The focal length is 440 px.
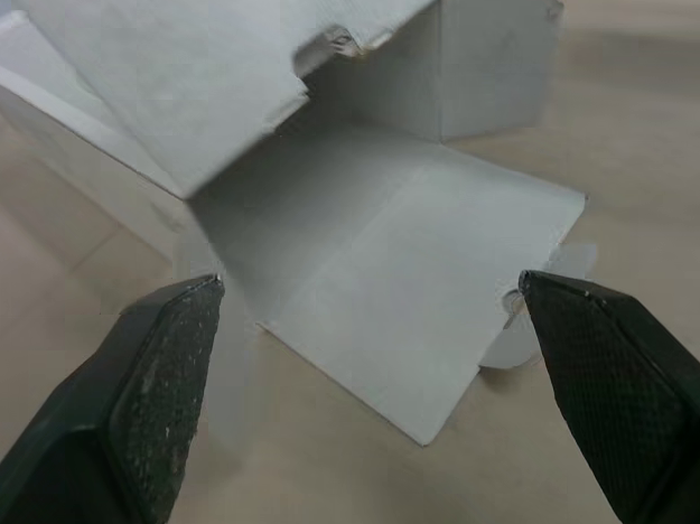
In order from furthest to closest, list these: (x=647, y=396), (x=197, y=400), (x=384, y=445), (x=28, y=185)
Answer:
(x=28, y=185), (x=384, y=445), (x=197, y=400), (x=647, y=396)

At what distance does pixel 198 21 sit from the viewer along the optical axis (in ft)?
0.480

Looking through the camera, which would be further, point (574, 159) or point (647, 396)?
point (574, 159)

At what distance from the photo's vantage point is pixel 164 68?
0.140 meters

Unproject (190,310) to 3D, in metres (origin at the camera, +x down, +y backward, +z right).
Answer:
(0.009, -0.082, -0.030)

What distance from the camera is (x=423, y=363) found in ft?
0.602

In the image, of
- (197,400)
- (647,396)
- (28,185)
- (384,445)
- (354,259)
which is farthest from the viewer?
(28,185)

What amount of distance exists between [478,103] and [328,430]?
0.197 m

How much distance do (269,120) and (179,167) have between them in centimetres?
3.8

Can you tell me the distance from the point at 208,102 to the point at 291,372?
11.3 cm

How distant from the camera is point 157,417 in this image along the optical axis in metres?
0.065

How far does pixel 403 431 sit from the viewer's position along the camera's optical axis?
0.167 meters

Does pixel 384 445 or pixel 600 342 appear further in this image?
pixel 384 445

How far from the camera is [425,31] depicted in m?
0.219

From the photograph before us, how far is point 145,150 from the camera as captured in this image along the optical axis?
13.7 cm

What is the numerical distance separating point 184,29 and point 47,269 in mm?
192

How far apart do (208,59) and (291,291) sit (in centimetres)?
11.1

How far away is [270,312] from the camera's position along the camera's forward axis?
21.3cm

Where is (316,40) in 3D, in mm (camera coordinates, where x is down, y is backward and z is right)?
(-86, -171, -13)

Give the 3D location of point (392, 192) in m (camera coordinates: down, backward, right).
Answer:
(-0.040, -0.251, 0.024)

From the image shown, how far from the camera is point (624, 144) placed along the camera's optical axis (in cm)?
24.3

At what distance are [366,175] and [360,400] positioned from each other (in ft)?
0.447

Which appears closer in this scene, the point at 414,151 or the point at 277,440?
the point at 277,440
